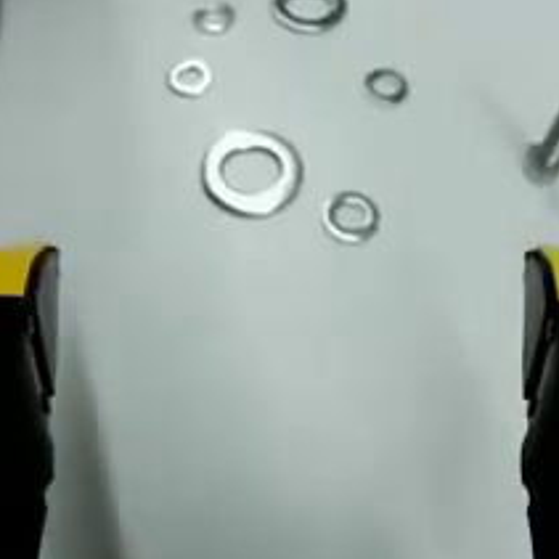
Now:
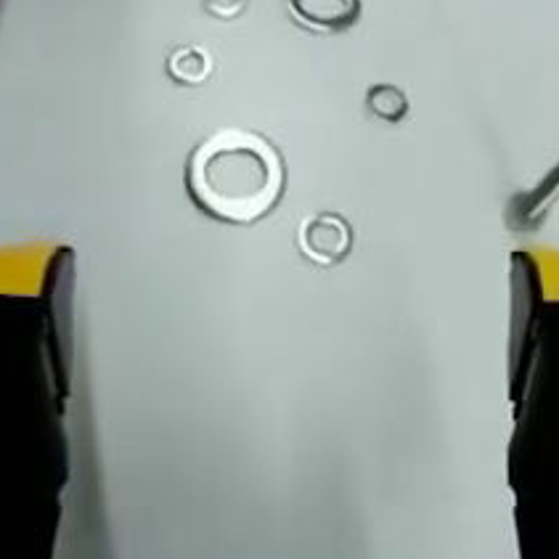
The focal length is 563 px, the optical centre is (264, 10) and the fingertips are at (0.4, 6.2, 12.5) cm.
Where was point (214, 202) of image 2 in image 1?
[232, 199]
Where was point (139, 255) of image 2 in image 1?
[156, 258]
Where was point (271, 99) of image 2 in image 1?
[273, 98]
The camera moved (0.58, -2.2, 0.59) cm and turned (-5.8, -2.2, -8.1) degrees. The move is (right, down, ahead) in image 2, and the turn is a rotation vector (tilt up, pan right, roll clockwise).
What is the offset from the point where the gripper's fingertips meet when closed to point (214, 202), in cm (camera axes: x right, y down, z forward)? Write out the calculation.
Match in image 1: (232, 199)
Lens distortion: small
Corrected for the turn = (232, 199) rotated by (5.8, 2.2, 8.1) degrees = (233, 133)
Disparity in y = 133 − 202 = -69 px
Pixels from centre = 133 − 10 = 123 px
Depth = (focal length × move down − pixels from centre × move ahead) / disparity = (563 × (-2.2) − 123 × 0.59) / (-69) = (-1238.6 − 72.57) / (-69) = -1311.17 / (-69) = 19.0 cm
Right of the camera ≈ -1.8 cm
Down from the camera ≈ 6.8 cm
From the fingertips = (right, down, depth) − fingertips = (-1.8, 6.8, 19.0) − (0.4, 6.2, 12.5) = (-2.2, 0.6, 6.5) cm
Is that point where the fingertips would close? no
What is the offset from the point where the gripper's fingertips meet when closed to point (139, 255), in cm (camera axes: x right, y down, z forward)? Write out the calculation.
Match in image 1: (156, 258)
Lens distortion: large, but it mostly cancels out here
Corrected for the turn = (156, 258) rotated by (5.8, 2.2, 8.1) degrees = (153, 176)
Disparity in y = 176 − 255 = -79 px
Pixels from centre = 176 − 10 = 166 px
Depth = (focal length × move down − pixels from centre × move ahead) / disparity = (563 × (-2.2) − 166 × 0.59) / (-79) = (-1238.6 − 97.94) / (-79) = -1336.54 / (-79) = 16.9 cm
Right of the camera ≈ -4.1 cm
Down from the camera ≈ 8.1 cm
From the fingertips = (right, down, depth) − fingertips = (-4.1, 8.1, 16.9) − (0.4, 6.2, 12.5) = (-4.5, 1.9, 4.4) cm
Is that point where the fingertips would close? no
